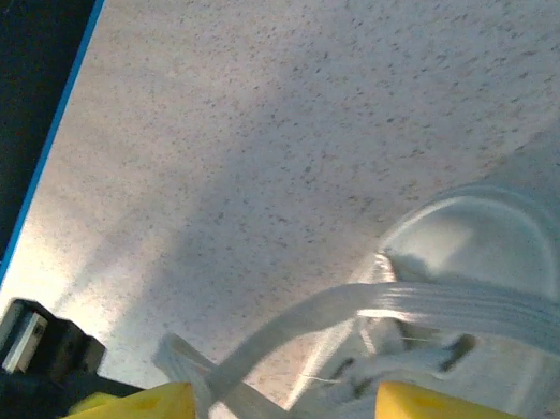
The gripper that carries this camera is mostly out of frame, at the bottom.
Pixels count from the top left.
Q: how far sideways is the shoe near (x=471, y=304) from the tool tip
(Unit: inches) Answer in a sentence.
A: Taken left-right from the claw, the shoe near (x=471, y=304) is located 2.8 in right.
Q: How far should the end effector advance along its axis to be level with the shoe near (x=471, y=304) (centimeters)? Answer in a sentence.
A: Counting only the direction the gripper points, the shoe near (x=471, y=304) is ahead of the jaw tips by 6.3 cm.
